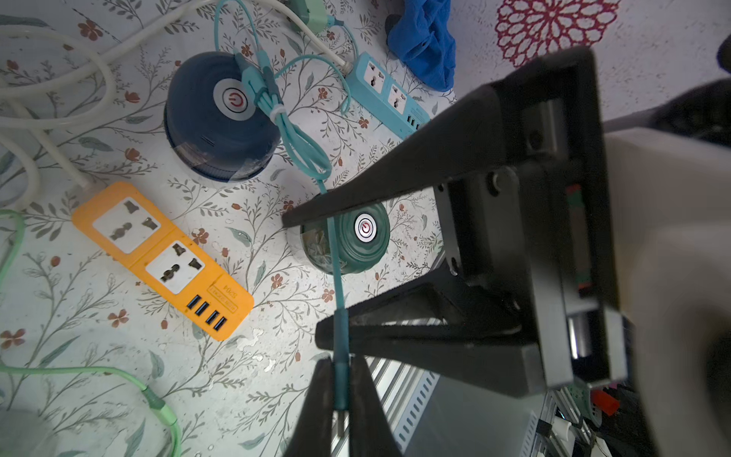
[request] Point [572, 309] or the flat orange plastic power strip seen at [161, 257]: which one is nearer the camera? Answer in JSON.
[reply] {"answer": "point [572, 309]"}
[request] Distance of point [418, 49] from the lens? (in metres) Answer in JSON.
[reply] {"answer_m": 0.407}
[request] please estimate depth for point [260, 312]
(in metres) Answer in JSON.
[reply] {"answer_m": 0.291}
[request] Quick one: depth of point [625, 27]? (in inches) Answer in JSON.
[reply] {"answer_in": 15.6}
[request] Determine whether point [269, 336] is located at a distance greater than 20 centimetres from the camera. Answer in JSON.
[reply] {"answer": true}
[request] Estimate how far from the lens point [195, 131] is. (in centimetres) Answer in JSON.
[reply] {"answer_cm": 18.0}
